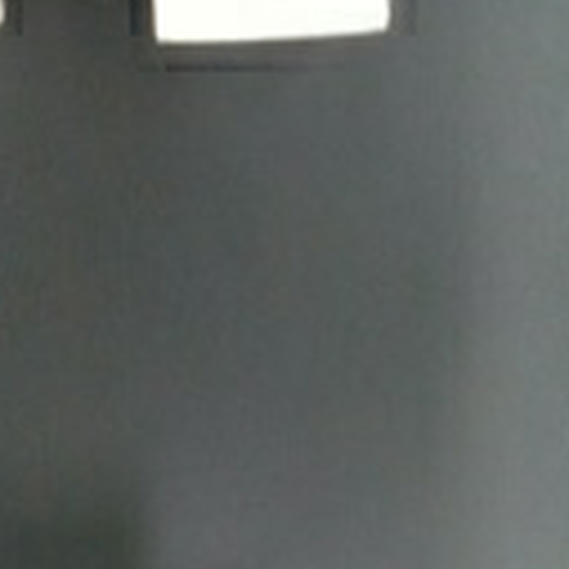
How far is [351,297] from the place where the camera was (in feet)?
0.428

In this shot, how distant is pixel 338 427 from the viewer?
133mm

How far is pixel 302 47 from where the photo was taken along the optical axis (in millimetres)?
124

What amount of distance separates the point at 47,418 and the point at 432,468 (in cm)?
7.2

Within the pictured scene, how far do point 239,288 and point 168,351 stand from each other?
1.4 cm

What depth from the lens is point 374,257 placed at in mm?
130

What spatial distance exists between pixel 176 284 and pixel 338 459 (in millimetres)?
36

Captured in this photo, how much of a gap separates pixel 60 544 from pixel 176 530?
0.021 metres

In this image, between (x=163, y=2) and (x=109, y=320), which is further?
(x=109, y=320)

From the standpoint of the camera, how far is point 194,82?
12.4 centimetres

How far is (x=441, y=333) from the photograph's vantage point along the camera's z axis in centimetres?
13.3

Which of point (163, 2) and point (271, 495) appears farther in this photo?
point (271, 495)

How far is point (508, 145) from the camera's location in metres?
0.129

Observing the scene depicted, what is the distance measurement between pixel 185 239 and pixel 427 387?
48 millimetres

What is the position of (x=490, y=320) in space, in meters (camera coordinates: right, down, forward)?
(0.039, 0.004, 0.133)

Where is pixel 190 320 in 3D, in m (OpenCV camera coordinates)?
(-0.017, 0.004, 0.129)

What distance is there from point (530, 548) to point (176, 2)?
9.4cm

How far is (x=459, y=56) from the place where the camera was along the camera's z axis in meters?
0.126

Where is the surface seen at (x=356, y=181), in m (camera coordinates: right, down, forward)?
(0.013, -0.011, 0.128)

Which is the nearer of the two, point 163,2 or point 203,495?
point 163,2

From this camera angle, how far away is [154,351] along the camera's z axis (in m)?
0.129
